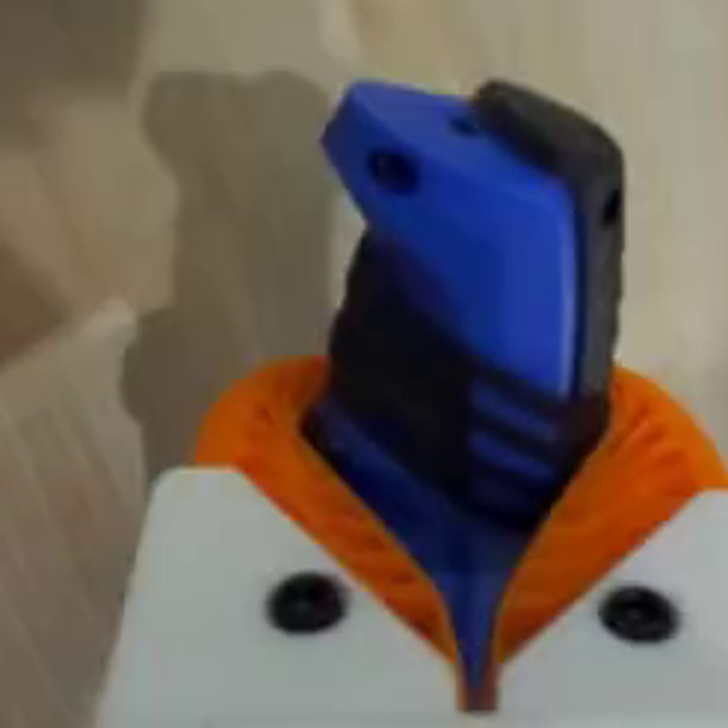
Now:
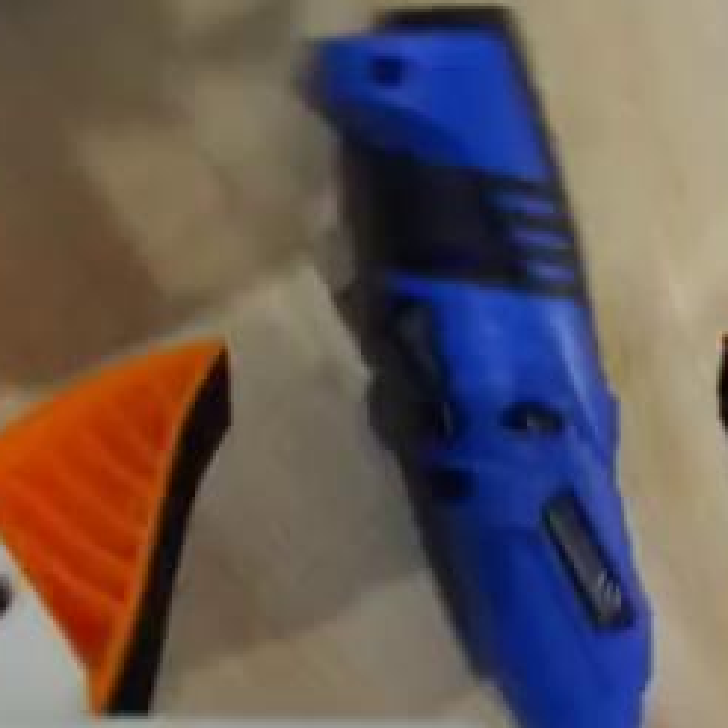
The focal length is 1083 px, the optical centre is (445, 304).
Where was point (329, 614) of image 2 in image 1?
hidden
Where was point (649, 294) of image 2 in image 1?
hidden
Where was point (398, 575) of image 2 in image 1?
hidden
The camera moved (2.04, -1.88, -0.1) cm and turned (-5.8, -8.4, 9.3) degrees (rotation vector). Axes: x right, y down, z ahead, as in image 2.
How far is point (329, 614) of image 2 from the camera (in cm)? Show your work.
Match in image 1: hidden, so can't triangulate
Depth ~ 26.7 cm
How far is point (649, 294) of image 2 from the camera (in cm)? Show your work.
Match in image 1: hidden, so can't triangulate
Depth ~ 30.1 cm
